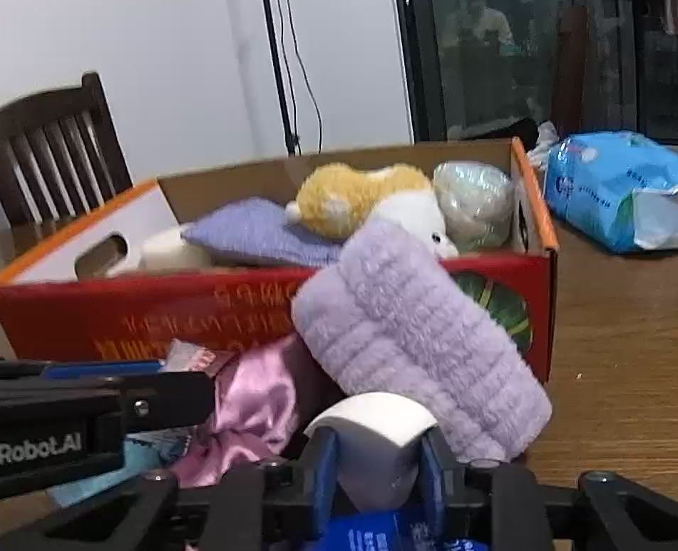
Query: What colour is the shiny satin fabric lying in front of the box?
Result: The shiny satin fabric is pink.
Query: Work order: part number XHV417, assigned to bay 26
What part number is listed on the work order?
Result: The part number listed is XHV417.
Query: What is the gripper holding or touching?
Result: The gripper is holding a smooth white object with a curved top between its jaws.
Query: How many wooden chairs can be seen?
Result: One wooden chair can be seen.
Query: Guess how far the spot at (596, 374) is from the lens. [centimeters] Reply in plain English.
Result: About 22.8 cm from the camera.
